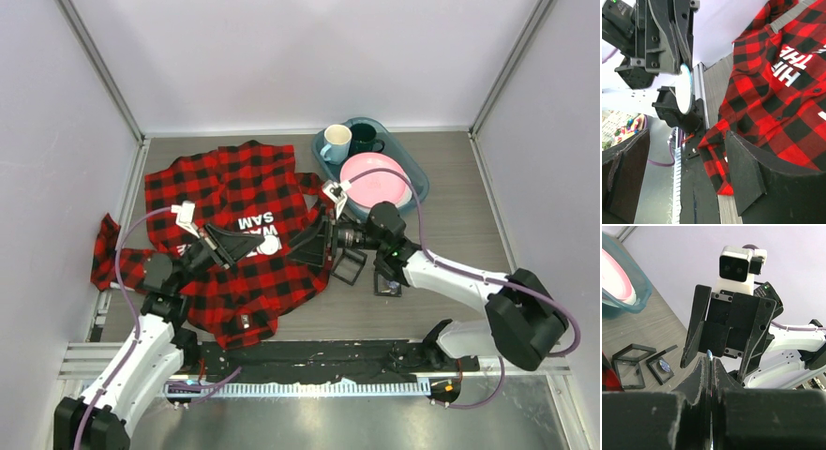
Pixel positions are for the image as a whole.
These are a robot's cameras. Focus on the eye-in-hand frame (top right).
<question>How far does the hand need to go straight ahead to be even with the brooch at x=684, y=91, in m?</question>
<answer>0.030 m</answer>
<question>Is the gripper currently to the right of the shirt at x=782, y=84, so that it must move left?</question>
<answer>no</answer>
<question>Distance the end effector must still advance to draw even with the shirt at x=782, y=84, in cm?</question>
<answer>22.2 cm</answer>
